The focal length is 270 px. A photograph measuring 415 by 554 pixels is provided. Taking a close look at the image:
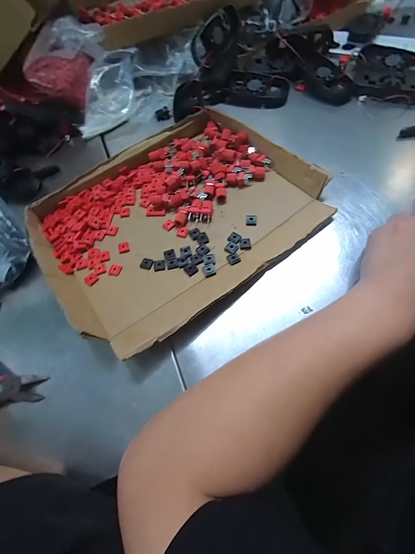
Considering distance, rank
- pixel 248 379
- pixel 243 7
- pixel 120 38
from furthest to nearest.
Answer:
1. pixel 243 7
2. pixel 120 38
3. pixel 248 379

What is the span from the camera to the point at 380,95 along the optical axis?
418mm

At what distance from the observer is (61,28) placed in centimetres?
39.1

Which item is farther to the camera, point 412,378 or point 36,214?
point 412,378

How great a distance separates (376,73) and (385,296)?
0.420m

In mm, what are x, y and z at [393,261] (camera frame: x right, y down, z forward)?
(171, -14, 243)

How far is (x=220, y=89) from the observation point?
46.1 centimetres

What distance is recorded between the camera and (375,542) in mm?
359

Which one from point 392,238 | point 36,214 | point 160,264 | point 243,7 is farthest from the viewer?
point 243,7

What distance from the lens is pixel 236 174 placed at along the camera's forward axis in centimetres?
36.5

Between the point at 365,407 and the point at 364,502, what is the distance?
154 mm

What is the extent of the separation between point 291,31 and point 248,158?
0.277 metres

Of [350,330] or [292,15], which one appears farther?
[292,15]

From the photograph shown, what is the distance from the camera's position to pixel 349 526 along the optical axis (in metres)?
0.370

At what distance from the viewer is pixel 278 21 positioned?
460mm

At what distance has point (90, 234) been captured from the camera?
34.5 cm

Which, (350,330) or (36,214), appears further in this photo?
(36,214)

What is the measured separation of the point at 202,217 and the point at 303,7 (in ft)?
1.628

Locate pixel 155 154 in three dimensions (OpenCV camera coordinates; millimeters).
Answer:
(-76, -178, 385)

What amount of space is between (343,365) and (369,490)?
35.9 cm

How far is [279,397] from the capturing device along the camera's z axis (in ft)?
0.658

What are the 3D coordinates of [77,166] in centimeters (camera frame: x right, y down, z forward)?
(-23.7, -20.2, 48.6)

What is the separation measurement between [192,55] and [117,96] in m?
0.149
